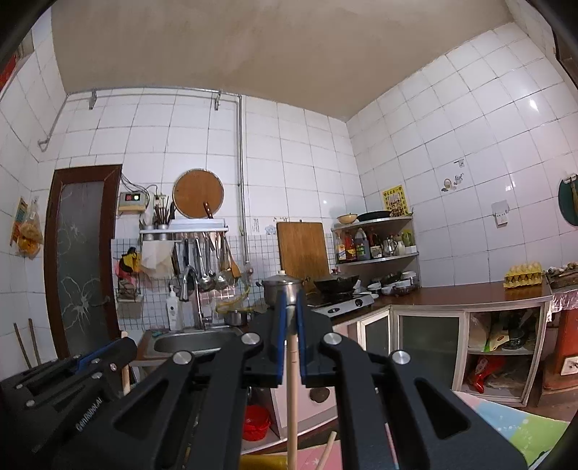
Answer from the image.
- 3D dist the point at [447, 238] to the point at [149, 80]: 9.4 feet
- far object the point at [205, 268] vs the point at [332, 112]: the point at [332, 112]
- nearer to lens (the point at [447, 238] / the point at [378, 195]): the point at [447, 238]
